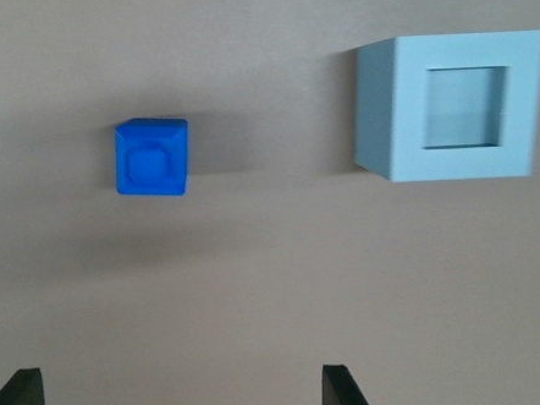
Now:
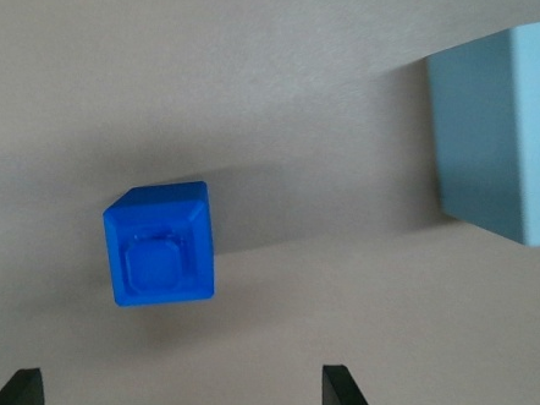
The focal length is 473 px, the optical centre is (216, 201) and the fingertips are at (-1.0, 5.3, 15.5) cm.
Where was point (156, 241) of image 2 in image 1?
[150, 149]
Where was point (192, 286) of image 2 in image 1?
[172, 186]
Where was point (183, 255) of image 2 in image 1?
[168, 162]
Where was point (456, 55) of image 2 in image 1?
[371, 50]
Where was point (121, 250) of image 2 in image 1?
[126, 153]
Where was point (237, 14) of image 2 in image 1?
out of view
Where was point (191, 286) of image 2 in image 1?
[171, 186]
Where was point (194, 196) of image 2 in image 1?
[179, 125]
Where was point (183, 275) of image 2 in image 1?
[167, 177]
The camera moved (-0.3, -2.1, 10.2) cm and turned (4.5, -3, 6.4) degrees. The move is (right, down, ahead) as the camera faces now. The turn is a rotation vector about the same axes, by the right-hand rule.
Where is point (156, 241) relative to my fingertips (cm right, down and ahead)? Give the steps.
Match in image 1: (150, 149)
Lens distortion: small
Without the rotation = (150, 149) rotated by (-4.5, 3, -6.4) degrees = (172, 193)
Parallax in y = 193 - 241 = -48 px
Pixels from centre = 193 - 201 = -8 px
Depth = (focal length * move down - pixels from centre * move ahead) / parallax = (473 * (-2.1) - (-8) * 10.2) / (-48) = (-993.3 - (-81.6)) / (-48) = -911.7 / (-48) = 19.0 cm
Right of the camera = (x - centre x) * depth / focal length = (156 - 216) * 19.0 / 473 = -2.4 cm
Down from the camera = (y - centre y) * depth / focal length = (241 - 201) * 19.0 / 473 = 1.6 cm
Offset = (right, down, depth) - fingertips = (-2.4, 1.6, 19.0) - (-1.0, 5.3, 15.5) = (-1.4, -3.7, 3.5) cm
Is that point where the fingertips would close? no
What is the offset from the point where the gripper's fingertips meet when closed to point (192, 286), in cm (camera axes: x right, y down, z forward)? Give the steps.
Match in image 1: (172, 186)
Lens distortion: small
Without the rotation = (172, 186) rotated by (-4.5, 3, -6.4) degrees = (197, 227)
Parallax in y = 227 - 286 = -59 px
Pixels from centre = 227 - 201 = 26 px
Depth = (focal length * move down - pixels from centre * move ahead) / parallax = (473 * (-2.1) - 26 * 10.2) / (-59) = (-993.3 - 265.2) / (-59) = -1258.5 / (-59) = 21.3 cm
Right of the camera = (x - centre x) * depth / focal length = (192 - 216) * 21.3 / 473 = -1.1 cm
Down from the camera = (y - centre y) * depth / focal length = (286 - 201) * 21.3 / 473 = 3.8 cm
Offset = (right, down, depth) - fingertips = (-1.1, 3.8, 21.3) - (-1.0, 5.3, 15.5) = (-0.1, -1.5, 5.8) cm
Is that point where the fingertips would close? no
